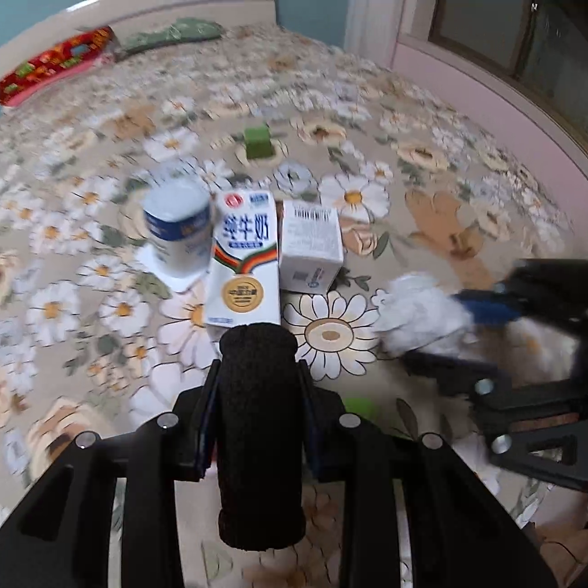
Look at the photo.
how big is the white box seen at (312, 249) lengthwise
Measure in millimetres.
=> 68 mm
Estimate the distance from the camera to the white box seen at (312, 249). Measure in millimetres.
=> 182 mm
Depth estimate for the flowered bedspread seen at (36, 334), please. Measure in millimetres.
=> 189 mm
